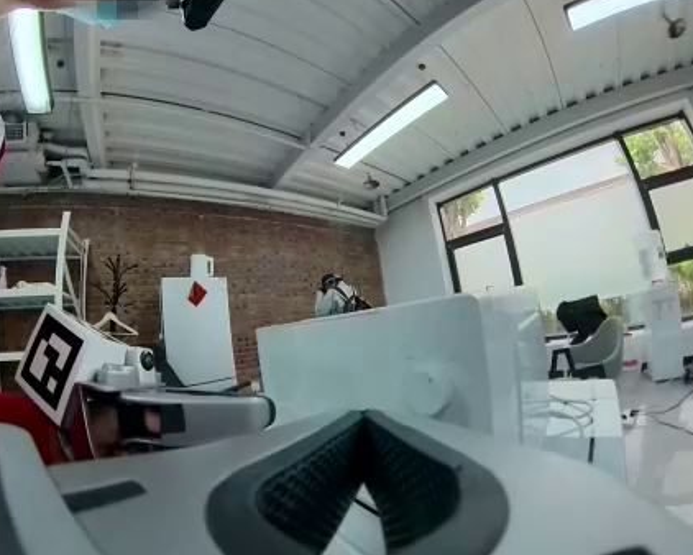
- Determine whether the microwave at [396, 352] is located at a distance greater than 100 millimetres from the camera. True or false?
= True.
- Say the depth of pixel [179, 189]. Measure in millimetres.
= 2182
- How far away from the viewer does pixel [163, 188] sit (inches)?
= 81.4
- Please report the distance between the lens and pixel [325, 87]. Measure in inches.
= 70.4
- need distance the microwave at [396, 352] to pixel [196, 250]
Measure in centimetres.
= 276.8
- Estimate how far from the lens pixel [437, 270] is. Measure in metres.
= 3.318
